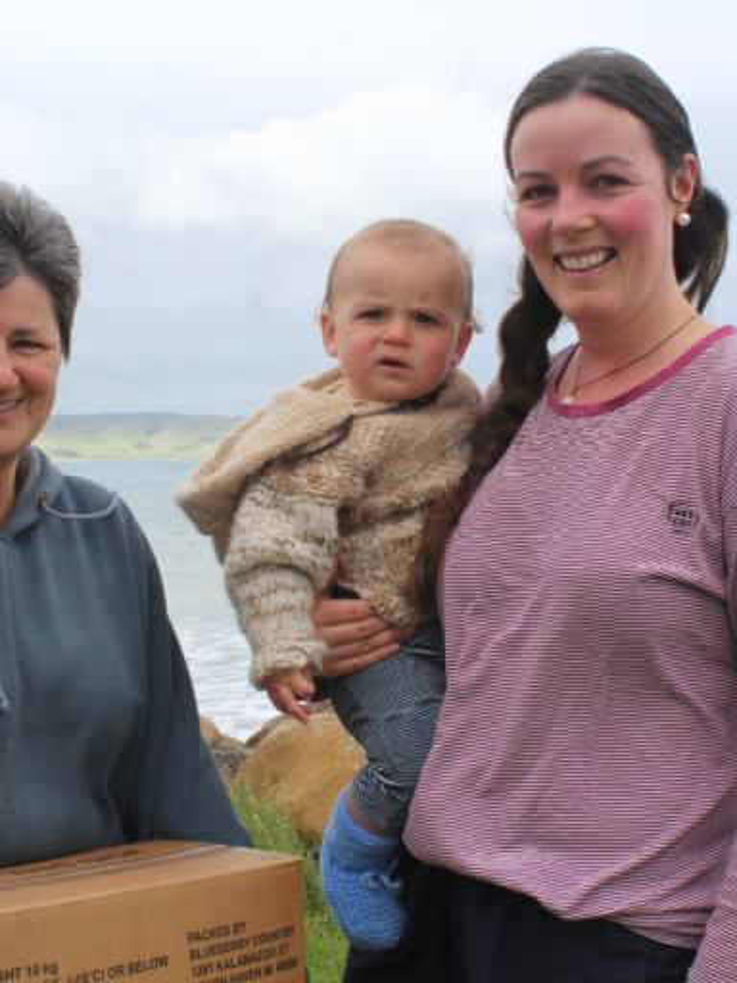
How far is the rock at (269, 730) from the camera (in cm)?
651.6
